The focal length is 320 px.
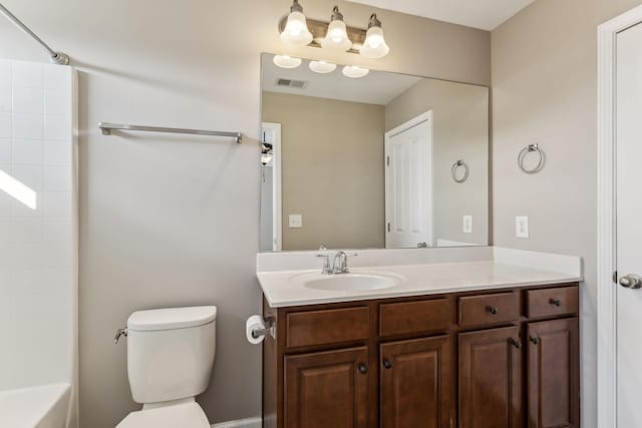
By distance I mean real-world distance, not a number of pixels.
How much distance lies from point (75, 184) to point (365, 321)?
1.45 m

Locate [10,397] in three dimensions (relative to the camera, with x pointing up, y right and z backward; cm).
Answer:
(-77, -130, -133)

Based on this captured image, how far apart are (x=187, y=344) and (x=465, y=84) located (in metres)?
2.23

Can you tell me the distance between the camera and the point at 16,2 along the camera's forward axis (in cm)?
143

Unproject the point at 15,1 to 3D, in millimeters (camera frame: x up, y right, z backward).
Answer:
(960, -1379, -1427)

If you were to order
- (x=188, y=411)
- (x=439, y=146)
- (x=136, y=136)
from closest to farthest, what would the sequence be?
(x=188, y=411) < (x=136, y=136) < (x=439, y=146)

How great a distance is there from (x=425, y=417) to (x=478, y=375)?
0.31m

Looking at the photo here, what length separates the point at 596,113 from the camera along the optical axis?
1.52 meters

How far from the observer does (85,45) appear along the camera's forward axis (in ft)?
4.90

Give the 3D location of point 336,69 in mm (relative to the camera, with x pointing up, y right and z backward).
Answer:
(839, 90, -1834)

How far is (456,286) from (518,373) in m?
0.55

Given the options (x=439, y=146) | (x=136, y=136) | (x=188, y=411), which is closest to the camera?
(x=188, y=411)

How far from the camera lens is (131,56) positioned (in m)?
1.55

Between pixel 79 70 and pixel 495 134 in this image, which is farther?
pixel 495 134

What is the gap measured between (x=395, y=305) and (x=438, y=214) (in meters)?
0.95

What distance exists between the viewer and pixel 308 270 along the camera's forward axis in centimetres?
177

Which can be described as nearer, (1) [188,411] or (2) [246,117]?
(1) [188,411]

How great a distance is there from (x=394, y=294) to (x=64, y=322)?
1.49 meters

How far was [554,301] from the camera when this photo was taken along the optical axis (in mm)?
1556

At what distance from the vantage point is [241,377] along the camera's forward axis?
1.67m

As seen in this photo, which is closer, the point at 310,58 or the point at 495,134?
the point at 310,58

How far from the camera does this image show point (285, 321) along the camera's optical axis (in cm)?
119

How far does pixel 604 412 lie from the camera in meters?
1.49
